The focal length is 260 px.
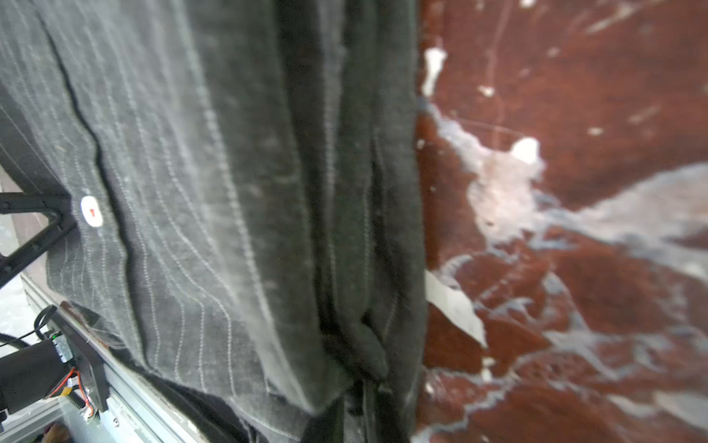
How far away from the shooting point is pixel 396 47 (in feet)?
0.206

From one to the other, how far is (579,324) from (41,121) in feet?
0.666

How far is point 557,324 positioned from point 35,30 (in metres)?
0.176

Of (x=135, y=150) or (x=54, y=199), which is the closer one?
(x=135, y=150)

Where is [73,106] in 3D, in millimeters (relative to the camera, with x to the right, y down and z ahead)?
(-100, -39, 93)

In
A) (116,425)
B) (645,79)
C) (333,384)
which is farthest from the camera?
(116,425)

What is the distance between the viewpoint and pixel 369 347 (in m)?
0.075

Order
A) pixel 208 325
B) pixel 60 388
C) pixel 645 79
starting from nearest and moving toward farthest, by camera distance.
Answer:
pixel 645 79 < pixel 208 325 < pixel 60 388

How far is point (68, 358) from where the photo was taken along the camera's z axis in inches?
12.89

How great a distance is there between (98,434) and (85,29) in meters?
0.558

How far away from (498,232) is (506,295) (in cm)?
1.6

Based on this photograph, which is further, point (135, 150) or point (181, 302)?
point (181, 302)

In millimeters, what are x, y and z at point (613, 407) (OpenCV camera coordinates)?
(60, 40, 62)

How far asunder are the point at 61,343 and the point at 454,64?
1.672ft

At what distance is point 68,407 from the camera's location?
0.505 meters

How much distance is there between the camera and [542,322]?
0.216 ft

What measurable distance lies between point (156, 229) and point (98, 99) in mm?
41

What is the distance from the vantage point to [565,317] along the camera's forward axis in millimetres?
63

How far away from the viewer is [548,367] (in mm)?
67

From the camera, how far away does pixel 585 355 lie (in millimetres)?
63

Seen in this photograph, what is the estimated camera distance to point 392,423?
6.5cm

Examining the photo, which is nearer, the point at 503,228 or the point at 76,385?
the point at 503,228

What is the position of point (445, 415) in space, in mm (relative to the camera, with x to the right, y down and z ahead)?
(29, 58, 85)
